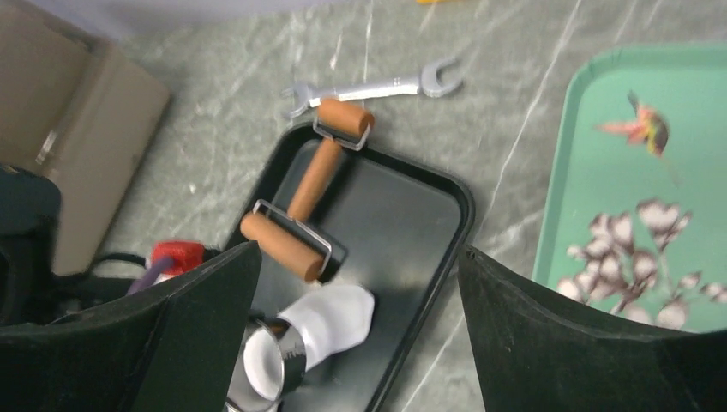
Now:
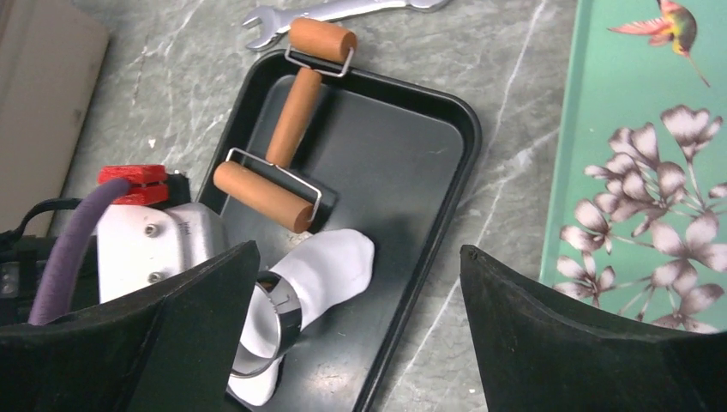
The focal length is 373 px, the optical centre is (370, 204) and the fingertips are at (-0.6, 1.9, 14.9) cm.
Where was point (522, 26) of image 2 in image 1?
[518, 117]
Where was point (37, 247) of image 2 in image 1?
[97, 290]
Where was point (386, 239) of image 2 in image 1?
[385, 297]
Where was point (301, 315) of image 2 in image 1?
[305, 361]
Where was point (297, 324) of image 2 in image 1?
[300, 369]
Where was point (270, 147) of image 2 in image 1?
[292, 202]
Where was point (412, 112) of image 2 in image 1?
[417, 184]
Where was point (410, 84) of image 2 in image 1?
[415, 162]
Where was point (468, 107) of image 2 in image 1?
[464, 186]
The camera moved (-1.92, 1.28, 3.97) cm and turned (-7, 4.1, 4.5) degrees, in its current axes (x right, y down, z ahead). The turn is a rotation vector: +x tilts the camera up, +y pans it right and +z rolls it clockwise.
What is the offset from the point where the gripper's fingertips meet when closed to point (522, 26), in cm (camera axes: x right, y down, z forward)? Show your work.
Same point in image 1: (518, 117)
Lens distortion: small
Corrected for the turn = (518, 117) rotated by (7, -4.1, -4.5) degrees = (484, 60)
Disparity in x = 484 - 522 = -38 px
Pixels from centre = 484 - 370 = 114 px
Depth = (focal length * move right - pixels from centre * move ahead) / disparity = (373 * (-1.92) - 114 * 3.97) / (-38) = (-716.16 - 452.58) / (-38) = -1168.74 / (-38) = 30.8 cm
Right of the camera: about 12.7 cm
Down from the camera: about -14.8 cm
Offset = (right, down, depth) - fingertips = (12.7, -14.8, 30.8) - (-0.6, 1.9, 14.9) = (13.3, -16.7, 15.9) cm
Between the fingers? no
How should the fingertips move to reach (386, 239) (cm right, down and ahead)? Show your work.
Same point in image 1: (385, 297)
Lens distortion: small
Corrected for the turn = (385, 297) rotated by (7, -4.1, -4.5) degrees = (364, 249)
Disparity in x = 364 - 386 = -22 px
Pixels from centre = 364 - 370 = -6 px
Depth = (focal length * move right - pixels from centre * move ahead) / disparity = (373 * (-1.92) - (-6) * 3.97) / (-22) = (-716.16 - (-23.82)) / (-22) = -692.34 / (-22) = 31.5 cm
Right of the camera = (x - centre x) * depth / focal length = (386 - 370) * 31.5 / 373 = 1.4 cm
Down from the camera = (y - centre y) * depth / focal length = (239 - 204) * 31.5 / 373 = 3.0 cm
Offset = (right, down, depth) - fingertips = (1.4, 3.0, 31.5) - (-0.6, 1.9, 14.9) = (2.0, 1.1, 16.6) cm
Between the fingers? no
